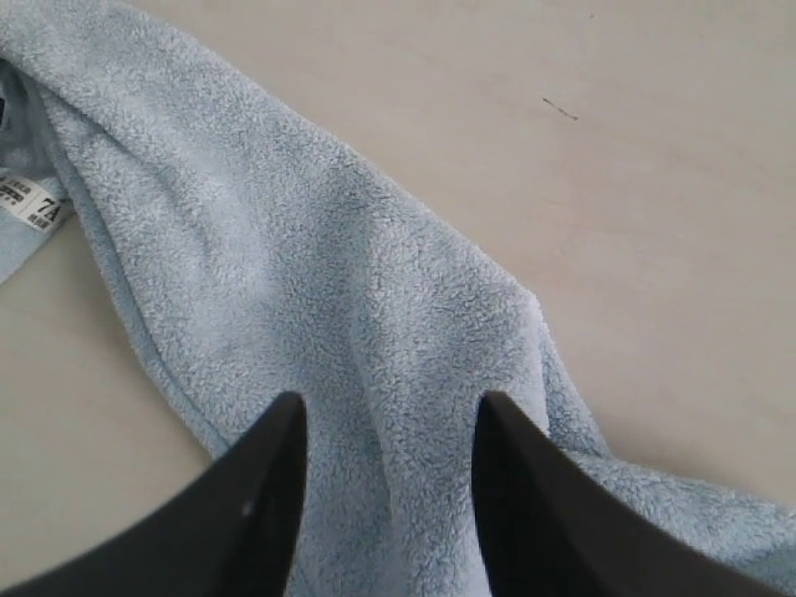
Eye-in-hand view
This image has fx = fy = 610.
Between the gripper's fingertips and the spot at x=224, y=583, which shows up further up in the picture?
The gripper's fingertips.

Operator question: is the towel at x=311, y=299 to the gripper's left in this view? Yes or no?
Yes.

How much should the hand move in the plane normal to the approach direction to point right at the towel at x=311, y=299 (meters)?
0.038 meters to the left, 0.043 meters down.

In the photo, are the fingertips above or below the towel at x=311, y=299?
Below.

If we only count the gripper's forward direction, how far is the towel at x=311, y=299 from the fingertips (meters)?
0.169 meters.

